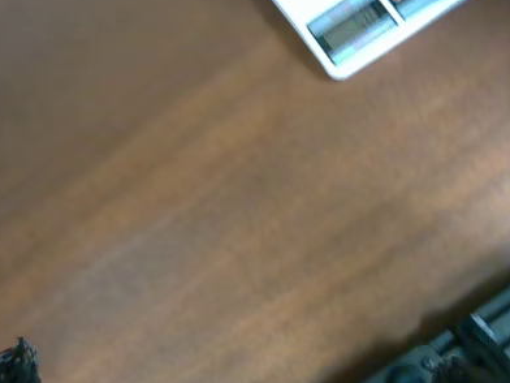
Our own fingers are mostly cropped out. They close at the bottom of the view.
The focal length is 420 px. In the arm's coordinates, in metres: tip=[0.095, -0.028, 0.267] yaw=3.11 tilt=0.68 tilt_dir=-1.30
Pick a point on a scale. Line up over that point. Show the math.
Scale: at (351, 24)
Where the gripper would land: (313, 325)
Gap right in the image ≈ 0.041 m
Gap up in the image ≈ 0.271 m
Image right, in the arm's axes = (cos(yaw), sin(yaw)) = (cos(3.11), sin(3.11)) = (-1.000, 0.032)
Image up, in the arm's axes = (-sin(yaw), cos(yaw)) = (-0.032, -1.000)
Move = gap right · image right + gap up · image up = 0.041 · (-1.000, 0.032) + 0.271 · (-0.032, -1.000) = (-0.050, -0.270) m
Goal = tip + move = (0.095, -0.028) + (-0.050, -0.270) = (0.045, -0.298) m
Distance to move = √((-0.050)² + (-0.270)²) = 0.275 m
Lined up before moving (within 0.02 m)? 0.275 ≥ 0.02, so no
